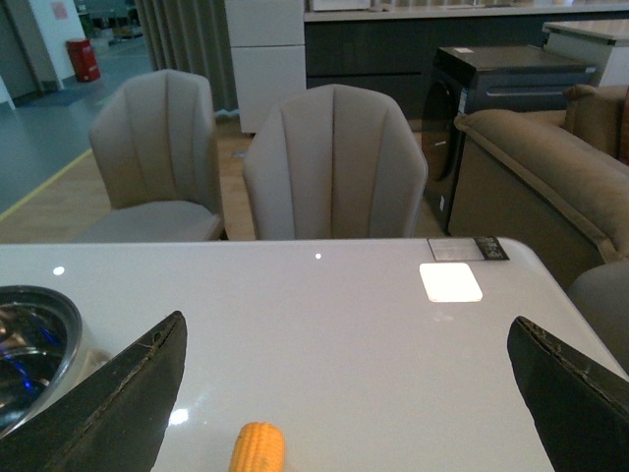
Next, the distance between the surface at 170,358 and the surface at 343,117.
100.6 centimeters

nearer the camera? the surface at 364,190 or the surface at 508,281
the surface at 508,281

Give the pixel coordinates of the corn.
257,447

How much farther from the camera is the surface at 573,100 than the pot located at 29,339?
103.9 centimeters

